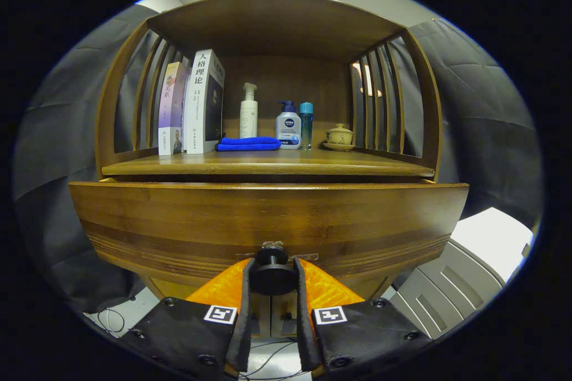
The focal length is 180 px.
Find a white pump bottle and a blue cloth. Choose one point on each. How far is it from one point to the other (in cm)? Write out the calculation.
White pump bottle: at (248, 104), depth: about 39.0 cm
Blue cloth: at (248, 143), depth: about 36.6 cm
Offset in the image plane: about 12.3 cm
Depth offset = 39.0 - 36.6 = 2.4 cm
Total distance = sqrt(offset in the image plane^2 + depth offset^2) = sqrt(12.3^2 + 2.4^2) = 12.5 cm
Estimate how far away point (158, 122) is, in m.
0.309
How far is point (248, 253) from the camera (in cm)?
14.5
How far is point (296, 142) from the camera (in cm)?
42.3
